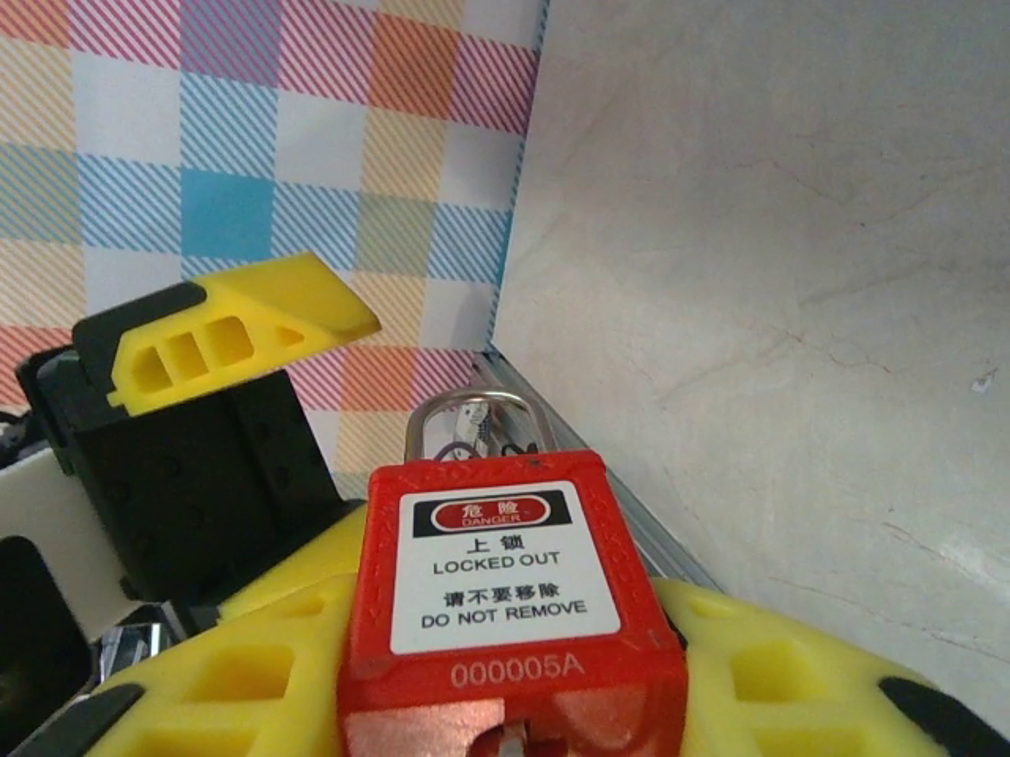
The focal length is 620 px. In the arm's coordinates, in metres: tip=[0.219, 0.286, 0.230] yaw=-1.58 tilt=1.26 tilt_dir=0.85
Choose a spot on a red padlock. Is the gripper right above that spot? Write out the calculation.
Red padlock: pixel (513, 600)
Where the gripper would land: right of the image
Offset right in the image ~ 0.017 m (measured parallel to the ground, though from here the point appears left of the landing spot)
Offset up in the image ~ 0.004 m
Image right, in the arm's axes = (cos(yaw), sin(yaw)) = (cos(-1.58), sin(-1.58)) = (-0.009, -1.000)
Image up, in the arm's axes = (-sin(yaw), cos(yaw)) = (1.000, -0.009)
Move = offset right * image right + offset up * image up = 0.017 * (-0.009, -1.000) + 0.004 * (1.000, -0.009) = (0.004, -0.017) m
Target = tip + move = (0.219, 0.286) + (0.004, -0.017) = (0.223, 0.269) m
Distance to move = sqrt(0.004**2 + (-0.017)**2) = 0.017 m
Lined up (within 0.02 m)? 0.017 < 0.02, so yes
